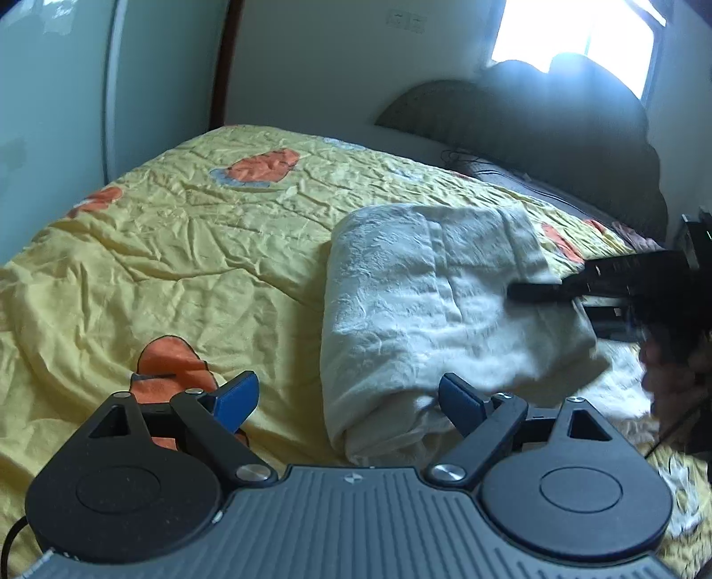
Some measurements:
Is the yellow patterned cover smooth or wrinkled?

Wrinkled

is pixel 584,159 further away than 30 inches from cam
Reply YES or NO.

YES

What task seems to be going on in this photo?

Folding a white garment

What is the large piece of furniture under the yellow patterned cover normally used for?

It is normally used for sleeping or resting on.

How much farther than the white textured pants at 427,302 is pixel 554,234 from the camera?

roughly 16.7 inches

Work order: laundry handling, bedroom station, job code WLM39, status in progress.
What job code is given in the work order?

WLM39

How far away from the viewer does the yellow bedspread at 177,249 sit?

roughly 10.7 inches

